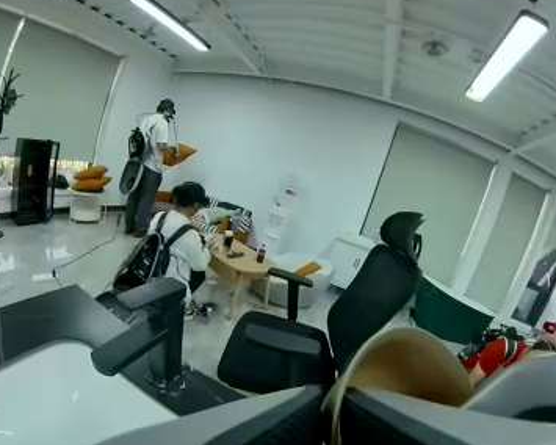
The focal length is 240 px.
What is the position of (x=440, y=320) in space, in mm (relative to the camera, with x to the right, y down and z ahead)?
(1863, 1094, 2154)

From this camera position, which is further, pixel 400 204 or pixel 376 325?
pixel 400 204

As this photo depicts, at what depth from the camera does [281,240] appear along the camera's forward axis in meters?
3.311

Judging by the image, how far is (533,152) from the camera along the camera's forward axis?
2.077 metres

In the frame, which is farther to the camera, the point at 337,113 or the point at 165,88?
the point at 165,88

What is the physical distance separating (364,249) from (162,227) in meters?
2.119

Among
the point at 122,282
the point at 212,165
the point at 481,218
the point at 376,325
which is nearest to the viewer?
the point at 376,325

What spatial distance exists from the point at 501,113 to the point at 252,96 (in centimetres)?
345.0

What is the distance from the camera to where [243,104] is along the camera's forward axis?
3.745m

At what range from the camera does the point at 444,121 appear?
2756 mm

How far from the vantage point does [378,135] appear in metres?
3.096

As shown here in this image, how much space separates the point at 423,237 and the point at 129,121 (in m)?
4.998

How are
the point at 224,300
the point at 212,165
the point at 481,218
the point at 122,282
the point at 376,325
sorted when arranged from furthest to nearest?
the point at 212,165 → the point at 481,218 → the point at 224,300 → the point at 122,282 → the point at 376,325

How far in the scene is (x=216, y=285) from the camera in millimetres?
2336

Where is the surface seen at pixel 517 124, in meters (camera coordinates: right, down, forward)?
(2.785, -1.386, 1.964)

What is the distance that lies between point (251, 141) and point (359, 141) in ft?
5.246

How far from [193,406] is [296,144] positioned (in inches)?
137.07

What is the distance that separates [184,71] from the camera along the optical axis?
3993 millimetres

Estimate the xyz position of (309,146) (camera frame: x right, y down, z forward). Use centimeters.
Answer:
(42.3, -110.0, 340.6)

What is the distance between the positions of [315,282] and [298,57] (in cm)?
296.4

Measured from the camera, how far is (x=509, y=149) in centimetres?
226.9

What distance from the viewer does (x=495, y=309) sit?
2433 millimetres

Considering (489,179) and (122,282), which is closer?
(122,282)
